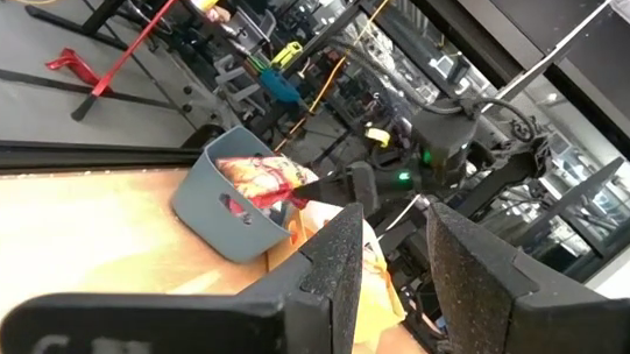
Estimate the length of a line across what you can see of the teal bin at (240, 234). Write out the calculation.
True size ≈ 13.2 cm
Opposite edges: (198, 160), (285, 237)
Size in the image = √((285 - 198)² + (237 - 160)²) = 116 px
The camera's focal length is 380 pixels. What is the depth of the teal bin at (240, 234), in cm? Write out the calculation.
Depth = focal length · true size / size in the image = 380 · 13.2 / 116 = 43.2 cm
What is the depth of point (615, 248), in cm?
332.5
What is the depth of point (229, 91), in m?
3.16
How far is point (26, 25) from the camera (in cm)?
215.9
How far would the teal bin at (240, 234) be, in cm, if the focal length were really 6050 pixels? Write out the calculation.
Depth = focal length · true size / size in the image = 6050 · 13.2 / 116 = 688.4 cm
